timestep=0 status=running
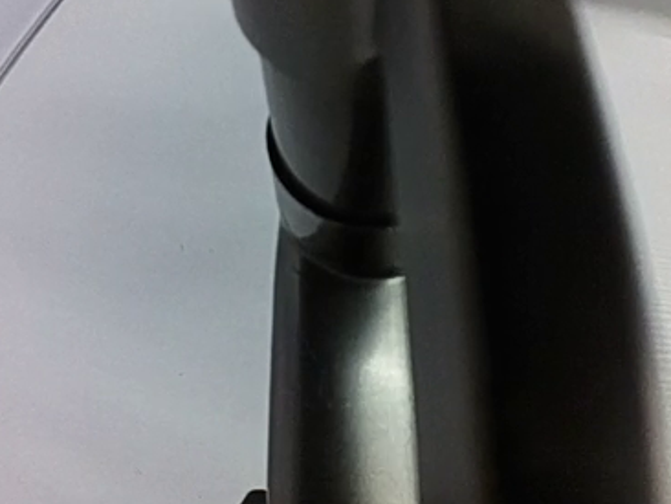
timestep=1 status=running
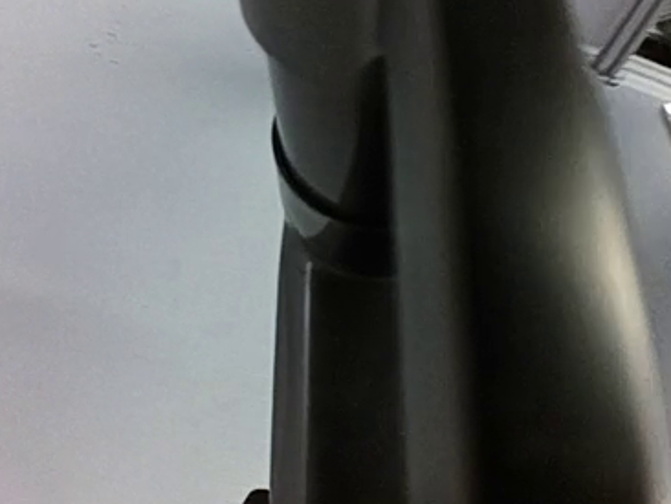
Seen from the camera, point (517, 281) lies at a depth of 38 mm.
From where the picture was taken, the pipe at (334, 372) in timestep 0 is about 81 mm away.
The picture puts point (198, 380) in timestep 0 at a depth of 413 mm.
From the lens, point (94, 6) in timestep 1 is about 613 mm away.
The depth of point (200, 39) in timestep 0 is 583 mm.
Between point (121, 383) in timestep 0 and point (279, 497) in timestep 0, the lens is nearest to point (279, 497) in timestep 0.
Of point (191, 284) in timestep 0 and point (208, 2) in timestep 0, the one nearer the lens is point (191, 284) in timestep 0.
